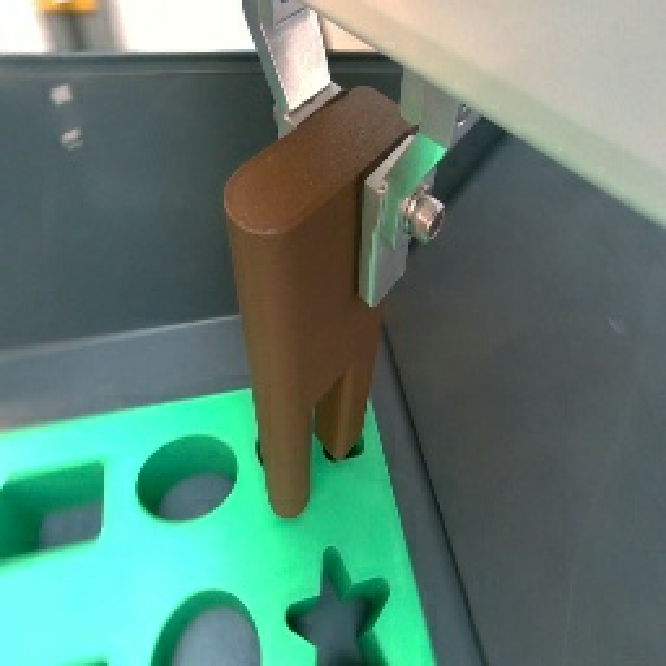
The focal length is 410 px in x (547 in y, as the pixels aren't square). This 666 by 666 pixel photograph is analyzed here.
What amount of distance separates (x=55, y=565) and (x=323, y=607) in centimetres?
15.1

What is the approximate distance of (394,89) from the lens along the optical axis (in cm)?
28.3

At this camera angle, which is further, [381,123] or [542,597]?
[542,597]

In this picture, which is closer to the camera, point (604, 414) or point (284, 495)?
point (284, 495)

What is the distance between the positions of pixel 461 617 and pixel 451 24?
273mm

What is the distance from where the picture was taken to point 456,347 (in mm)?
305

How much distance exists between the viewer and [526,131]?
0.070m

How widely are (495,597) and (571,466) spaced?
76 mm

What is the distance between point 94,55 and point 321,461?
0.219 metres

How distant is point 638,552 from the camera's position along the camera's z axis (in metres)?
0.212

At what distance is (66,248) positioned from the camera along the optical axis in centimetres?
27.6

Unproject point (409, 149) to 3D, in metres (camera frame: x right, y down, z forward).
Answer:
(0.023, -0.038, 0.112)

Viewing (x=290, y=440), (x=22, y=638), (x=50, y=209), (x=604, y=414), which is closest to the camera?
(x=290, y=440)

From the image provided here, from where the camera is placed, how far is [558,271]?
0.268 m

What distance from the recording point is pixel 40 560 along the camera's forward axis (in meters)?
0.204

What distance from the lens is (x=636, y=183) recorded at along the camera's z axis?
0.201 feet

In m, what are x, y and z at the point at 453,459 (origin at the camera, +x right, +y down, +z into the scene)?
(0.091, 0.068, 0.288)

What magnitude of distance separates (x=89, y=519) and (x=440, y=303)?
272 millimetres

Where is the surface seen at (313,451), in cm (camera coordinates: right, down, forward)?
(-0.7, 5.4, 24.9)

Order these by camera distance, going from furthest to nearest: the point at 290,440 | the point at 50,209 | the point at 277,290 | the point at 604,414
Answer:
the point at 50,209
the point at 604,414
the point at 290,440
the point at 277,290

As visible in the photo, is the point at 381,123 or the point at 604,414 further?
the point at 604,414

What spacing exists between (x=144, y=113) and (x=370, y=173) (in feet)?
0.631

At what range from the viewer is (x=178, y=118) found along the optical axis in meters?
0.254
